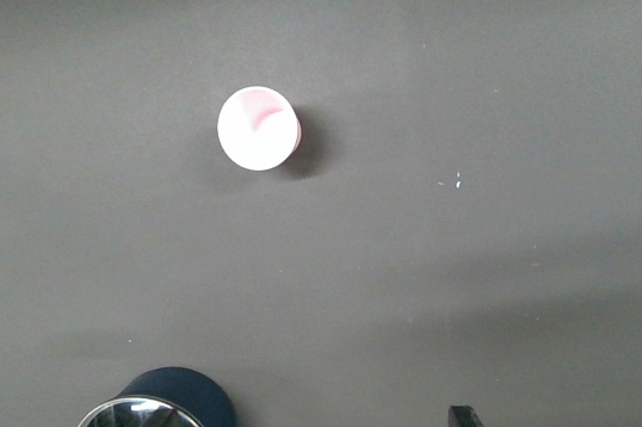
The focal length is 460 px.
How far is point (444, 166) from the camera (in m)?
0.506
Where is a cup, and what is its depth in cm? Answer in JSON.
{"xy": [258, 125], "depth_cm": 49.7}
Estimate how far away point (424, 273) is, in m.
0.536
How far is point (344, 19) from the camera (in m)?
0.479
